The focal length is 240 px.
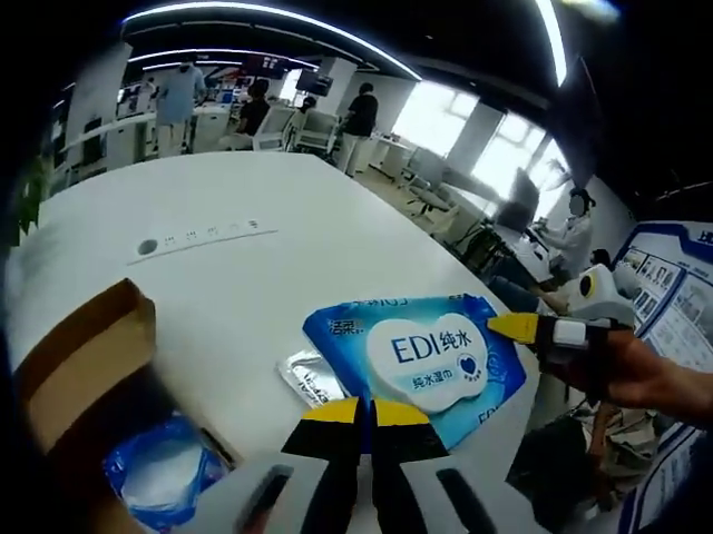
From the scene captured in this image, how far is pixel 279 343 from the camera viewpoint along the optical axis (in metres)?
0.259

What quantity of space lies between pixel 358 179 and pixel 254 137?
179.4 cm

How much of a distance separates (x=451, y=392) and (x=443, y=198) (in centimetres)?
263.5

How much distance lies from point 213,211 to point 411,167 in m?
3.968

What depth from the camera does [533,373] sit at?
399 millimetres

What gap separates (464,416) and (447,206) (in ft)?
8.517

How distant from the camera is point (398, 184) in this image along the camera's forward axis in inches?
151.45

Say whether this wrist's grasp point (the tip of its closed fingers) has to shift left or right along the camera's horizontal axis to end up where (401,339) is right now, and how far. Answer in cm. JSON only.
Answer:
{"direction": "right", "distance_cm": 2.2}

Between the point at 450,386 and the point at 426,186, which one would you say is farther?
the point at 426,186

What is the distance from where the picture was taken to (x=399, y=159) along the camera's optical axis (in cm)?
368.9

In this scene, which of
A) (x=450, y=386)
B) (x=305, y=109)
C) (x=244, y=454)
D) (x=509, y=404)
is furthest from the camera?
(x=305, y=109)

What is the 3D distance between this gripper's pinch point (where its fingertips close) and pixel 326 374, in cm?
14.4

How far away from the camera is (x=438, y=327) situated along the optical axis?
0.504ft

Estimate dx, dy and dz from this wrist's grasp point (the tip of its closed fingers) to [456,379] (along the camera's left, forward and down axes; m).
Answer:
(-0.061, 0.015, 0.009)

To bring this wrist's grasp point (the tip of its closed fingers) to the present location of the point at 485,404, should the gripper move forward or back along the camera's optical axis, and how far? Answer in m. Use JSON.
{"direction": "forward", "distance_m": 0.021}

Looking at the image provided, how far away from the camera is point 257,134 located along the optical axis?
164.8cm

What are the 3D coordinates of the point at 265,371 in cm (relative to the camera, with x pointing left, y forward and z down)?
(11.0, 22.7, 8.8)

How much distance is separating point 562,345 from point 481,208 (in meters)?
1.884

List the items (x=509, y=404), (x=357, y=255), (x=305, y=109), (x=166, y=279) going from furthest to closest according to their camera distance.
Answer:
(x=305, y=109), (x=357, y=255), (x=509, y=404), (x=166, y=279)

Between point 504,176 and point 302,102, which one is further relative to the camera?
point 504,176

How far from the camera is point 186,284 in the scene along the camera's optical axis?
25.3 cm

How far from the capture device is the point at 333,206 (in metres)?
0.582

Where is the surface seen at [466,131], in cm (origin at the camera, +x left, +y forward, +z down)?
(-173.6, 316.2, -277.9)

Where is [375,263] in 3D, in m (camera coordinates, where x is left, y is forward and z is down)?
(-0.017, 0.458, -0.052)

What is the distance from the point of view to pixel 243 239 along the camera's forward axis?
0.361m

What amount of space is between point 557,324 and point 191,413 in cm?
35.0

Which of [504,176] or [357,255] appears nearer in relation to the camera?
[357,255]
